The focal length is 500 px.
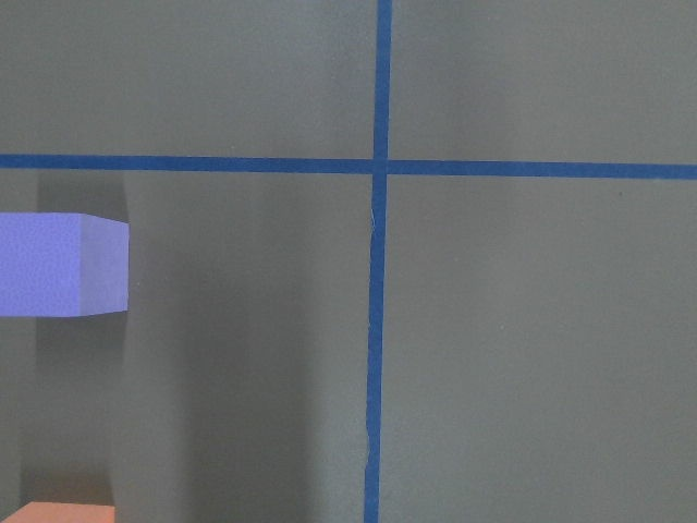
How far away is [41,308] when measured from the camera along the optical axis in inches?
11.43

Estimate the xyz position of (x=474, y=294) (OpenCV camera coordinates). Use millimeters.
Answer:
(87, 24, 347)

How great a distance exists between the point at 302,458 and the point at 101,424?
142 millimetres

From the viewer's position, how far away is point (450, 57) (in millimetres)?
349

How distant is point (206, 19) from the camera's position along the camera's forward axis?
0.354 m

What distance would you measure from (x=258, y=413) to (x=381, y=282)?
4.91 inches

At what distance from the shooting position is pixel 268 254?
1.149 feet

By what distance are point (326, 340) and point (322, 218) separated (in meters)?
0.085

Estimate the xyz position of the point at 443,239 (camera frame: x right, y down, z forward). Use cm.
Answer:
(6.6, -1.4, 34.8)

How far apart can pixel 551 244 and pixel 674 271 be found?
0.283 feet

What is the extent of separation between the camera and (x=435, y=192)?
1.142ft

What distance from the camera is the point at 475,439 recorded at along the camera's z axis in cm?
34.6

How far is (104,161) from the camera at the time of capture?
354 millimetres

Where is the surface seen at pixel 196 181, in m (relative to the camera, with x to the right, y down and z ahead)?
(-0.107, -0.055, 0.352)

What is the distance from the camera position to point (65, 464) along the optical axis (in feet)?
1.152

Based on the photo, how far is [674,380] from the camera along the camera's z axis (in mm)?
343

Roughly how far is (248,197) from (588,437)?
0.287m

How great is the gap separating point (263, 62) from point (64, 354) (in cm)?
24.8
